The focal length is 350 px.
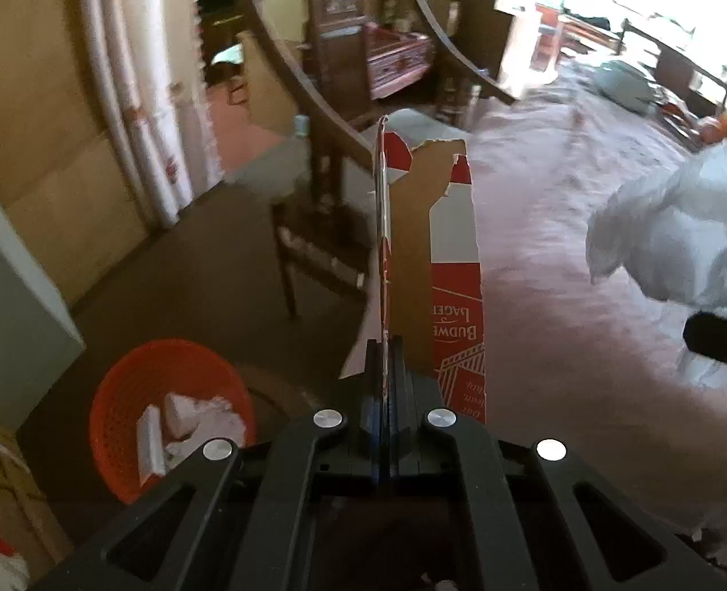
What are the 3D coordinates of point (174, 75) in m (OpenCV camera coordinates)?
(-0.802, -0.871, 1.079)

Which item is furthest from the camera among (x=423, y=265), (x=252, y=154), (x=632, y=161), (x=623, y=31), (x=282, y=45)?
(x=252, y=154)

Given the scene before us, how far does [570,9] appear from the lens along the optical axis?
7.739 feet

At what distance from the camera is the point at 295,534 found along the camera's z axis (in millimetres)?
49

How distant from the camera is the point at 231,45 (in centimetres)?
236.4

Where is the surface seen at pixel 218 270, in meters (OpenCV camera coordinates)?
(-0.536, -0.081, 1.221)

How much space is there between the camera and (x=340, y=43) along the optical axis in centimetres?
61.7

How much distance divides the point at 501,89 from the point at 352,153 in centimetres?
51.0

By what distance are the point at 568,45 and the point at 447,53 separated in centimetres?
357.9

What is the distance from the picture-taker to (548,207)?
22.9 cm

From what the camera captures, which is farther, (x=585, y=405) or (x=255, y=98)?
(x=255, y=98)

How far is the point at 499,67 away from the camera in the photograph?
1.91 m

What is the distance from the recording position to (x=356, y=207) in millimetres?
615

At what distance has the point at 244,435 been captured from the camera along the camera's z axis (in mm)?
364

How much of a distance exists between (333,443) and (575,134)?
0.39m

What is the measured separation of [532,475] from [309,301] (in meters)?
1.09

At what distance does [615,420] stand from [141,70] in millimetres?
1523

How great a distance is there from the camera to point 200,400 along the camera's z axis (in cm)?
40.5

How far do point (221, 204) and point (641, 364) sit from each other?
1.59 meters

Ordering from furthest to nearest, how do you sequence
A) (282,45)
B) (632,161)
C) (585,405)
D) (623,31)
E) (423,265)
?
(623,31), (282,45), (632,161), (585,405), (423,265)

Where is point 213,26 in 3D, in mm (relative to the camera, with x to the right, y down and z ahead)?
(-1334, -2221, 2125)

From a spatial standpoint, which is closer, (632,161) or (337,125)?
(632,161)
